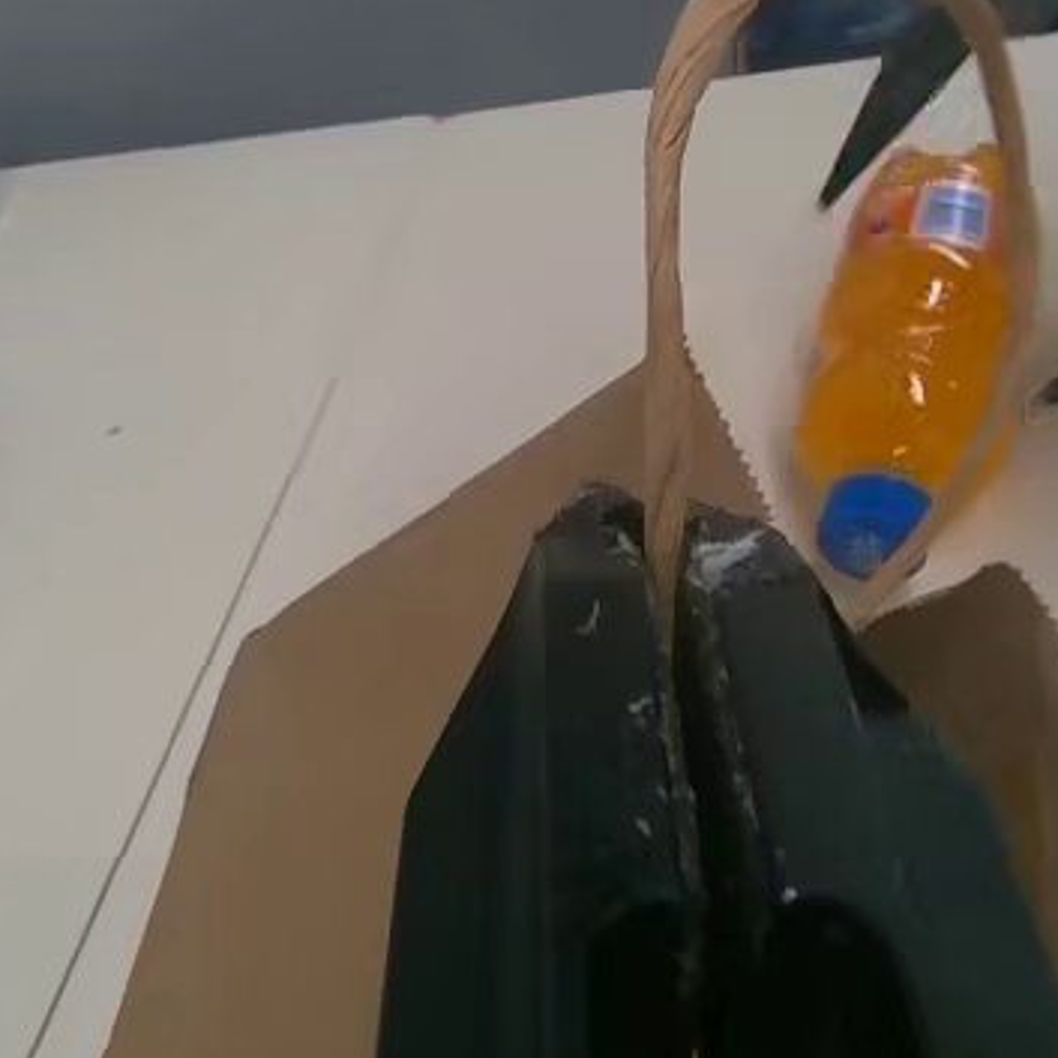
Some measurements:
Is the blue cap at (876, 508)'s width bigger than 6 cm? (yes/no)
No.
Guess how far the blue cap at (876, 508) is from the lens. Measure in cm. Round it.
The camera sees the blue cap at (876, 508) at a depth of 30 cm.
